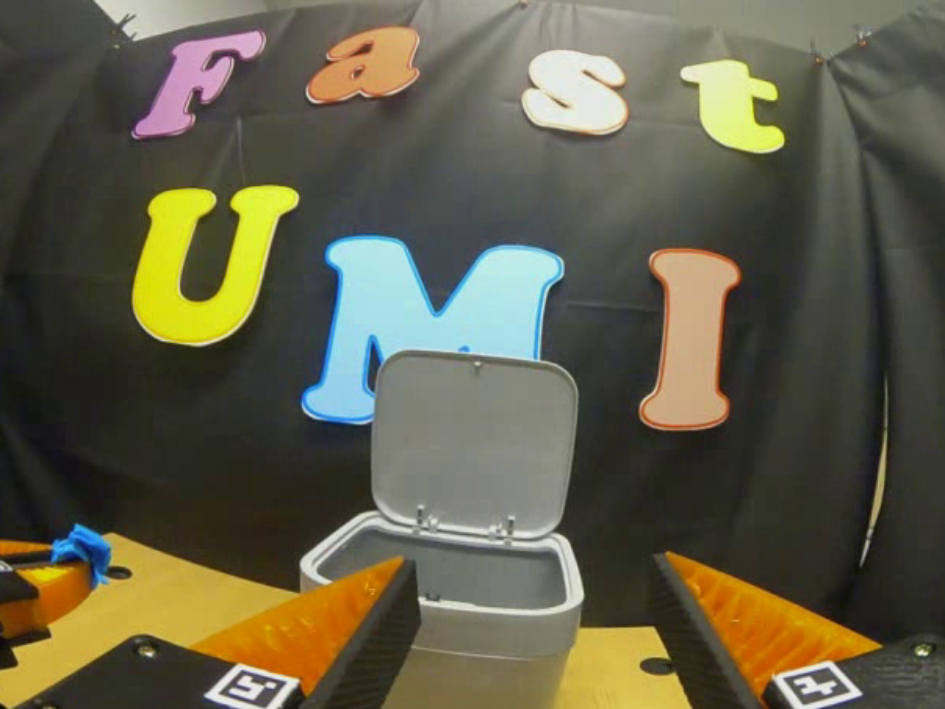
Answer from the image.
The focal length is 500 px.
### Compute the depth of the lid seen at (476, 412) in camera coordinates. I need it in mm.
472 millimeters

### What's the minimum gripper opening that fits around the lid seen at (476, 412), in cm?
20.1 centimeters

